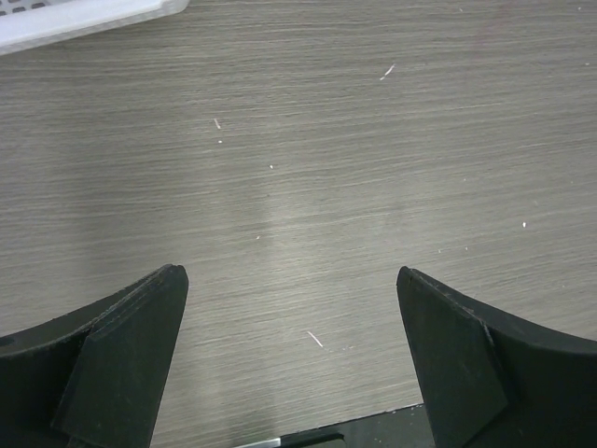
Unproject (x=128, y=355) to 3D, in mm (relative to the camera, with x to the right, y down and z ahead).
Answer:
(-45, 34, 97)

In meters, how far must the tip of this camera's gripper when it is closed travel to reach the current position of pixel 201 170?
0.241

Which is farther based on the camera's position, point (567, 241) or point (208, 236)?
point (567, 241)

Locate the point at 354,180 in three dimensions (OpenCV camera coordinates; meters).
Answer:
(0.058, -0.048, 0.388)

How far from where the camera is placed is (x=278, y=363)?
387 mm

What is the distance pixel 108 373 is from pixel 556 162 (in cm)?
50.6

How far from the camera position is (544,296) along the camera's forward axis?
17.41 inches

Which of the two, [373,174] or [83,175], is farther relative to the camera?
[373,174]

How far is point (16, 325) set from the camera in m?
0.338

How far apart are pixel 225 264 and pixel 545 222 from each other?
378mm

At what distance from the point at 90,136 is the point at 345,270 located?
0.925 feet

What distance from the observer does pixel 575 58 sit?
1.404ft

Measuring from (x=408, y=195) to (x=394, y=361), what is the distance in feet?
0.612

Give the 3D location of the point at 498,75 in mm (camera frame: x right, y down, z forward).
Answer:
(226, -171, 412)

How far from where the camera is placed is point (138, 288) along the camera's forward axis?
0.361 feet

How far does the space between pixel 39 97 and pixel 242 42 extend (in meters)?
0.193

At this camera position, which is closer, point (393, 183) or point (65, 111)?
point (65, 111)

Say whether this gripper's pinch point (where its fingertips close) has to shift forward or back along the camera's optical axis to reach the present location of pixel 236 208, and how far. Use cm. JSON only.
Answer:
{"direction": "forward", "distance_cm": 21.9}

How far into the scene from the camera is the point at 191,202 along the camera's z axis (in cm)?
36.0

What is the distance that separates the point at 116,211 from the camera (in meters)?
0.347

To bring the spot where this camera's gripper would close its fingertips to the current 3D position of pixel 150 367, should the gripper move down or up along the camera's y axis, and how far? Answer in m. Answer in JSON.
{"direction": "down", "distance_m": 0.025}

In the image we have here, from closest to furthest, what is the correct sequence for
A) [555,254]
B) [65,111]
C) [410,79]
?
[65,111], [410,79], [555,254]

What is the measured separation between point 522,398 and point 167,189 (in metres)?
0.341

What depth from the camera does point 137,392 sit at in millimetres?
102

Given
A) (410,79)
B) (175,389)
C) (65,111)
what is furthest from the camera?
(410,79)

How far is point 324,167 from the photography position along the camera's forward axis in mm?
381

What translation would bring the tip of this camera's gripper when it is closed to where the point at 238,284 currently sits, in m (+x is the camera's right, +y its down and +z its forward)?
(-0.059, 0.041, 0.224)
